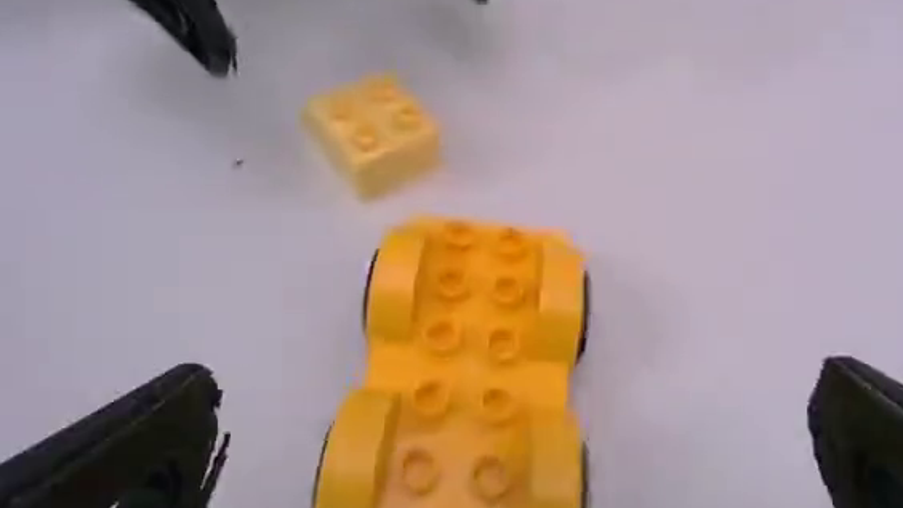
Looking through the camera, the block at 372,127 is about 20.8 cm away.
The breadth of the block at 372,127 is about 3.6 cm.
